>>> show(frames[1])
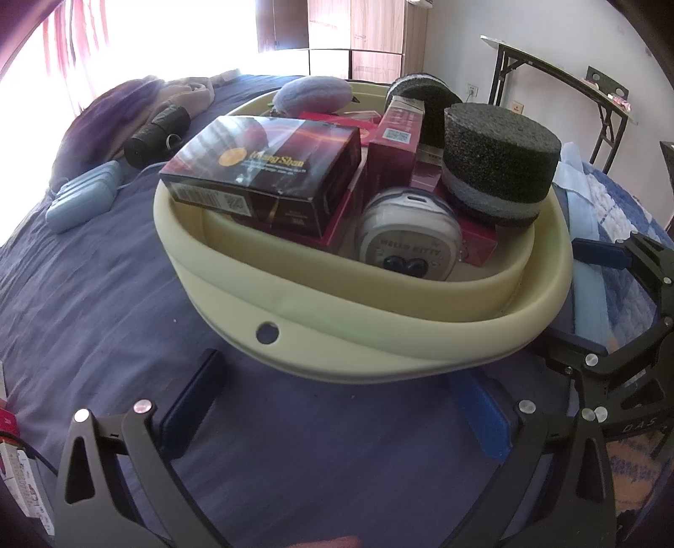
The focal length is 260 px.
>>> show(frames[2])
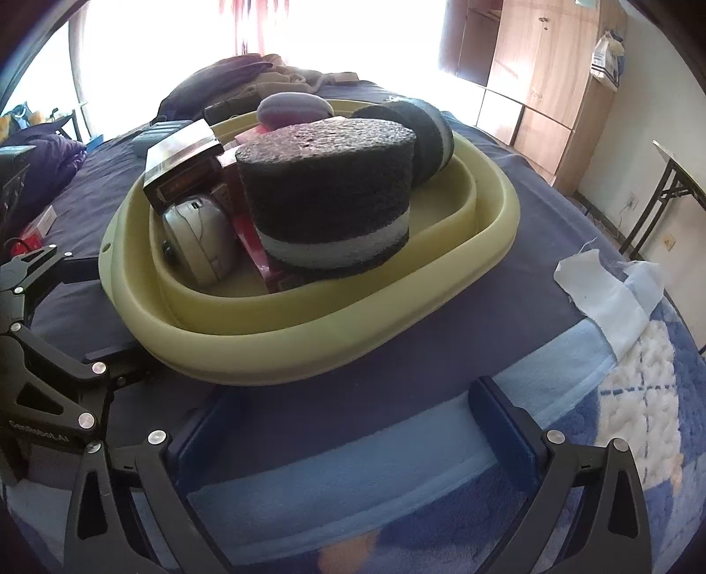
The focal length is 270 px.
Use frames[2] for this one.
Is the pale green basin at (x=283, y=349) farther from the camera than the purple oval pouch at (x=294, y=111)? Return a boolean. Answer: false
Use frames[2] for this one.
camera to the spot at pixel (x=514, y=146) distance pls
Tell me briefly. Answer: That's 1316 millimeters.
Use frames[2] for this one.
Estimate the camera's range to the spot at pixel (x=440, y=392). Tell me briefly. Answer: The depth is 103 millimeters.
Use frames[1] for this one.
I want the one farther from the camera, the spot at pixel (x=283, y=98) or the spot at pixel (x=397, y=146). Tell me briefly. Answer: The spot at pixel (x=283, y=98), I'd say.
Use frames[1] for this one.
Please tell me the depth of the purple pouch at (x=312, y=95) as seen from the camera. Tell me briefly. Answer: About 148 millimeters from the camera.
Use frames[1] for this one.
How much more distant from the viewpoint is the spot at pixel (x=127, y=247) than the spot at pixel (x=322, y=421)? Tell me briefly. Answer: by 61 millimeters
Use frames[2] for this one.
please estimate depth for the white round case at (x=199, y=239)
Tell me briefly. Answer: I'd say 97 millimeters.
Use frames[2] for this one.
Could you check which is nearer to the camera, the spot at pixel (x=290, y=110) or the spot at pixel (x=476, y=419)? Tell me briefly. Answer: It looks like the spot at pixel (x=476, y=419) is nearer.
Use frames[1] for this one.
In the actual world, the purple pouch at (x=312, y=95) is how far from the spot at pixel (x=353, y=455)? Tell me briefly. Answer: Approximately 208 millimeters.
